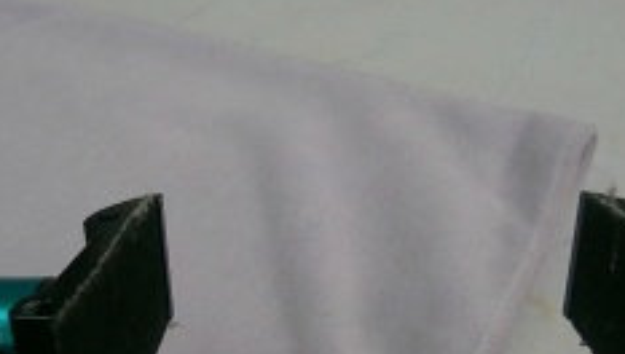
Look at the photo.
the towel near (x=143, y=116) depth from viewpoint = 291 mm
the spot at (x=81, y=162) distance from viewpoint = 265 mm
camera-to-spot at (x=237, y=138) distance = 271 mm
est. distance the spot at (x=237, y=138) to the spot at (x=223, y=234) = 63 mm
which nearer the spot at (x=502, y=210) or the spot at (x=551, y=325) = the spot at (x=551, y=325)
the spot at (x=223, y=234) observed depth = 222 mm
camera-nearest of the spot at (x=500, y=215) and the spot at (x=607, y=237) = the spot at (x=607, y=237)
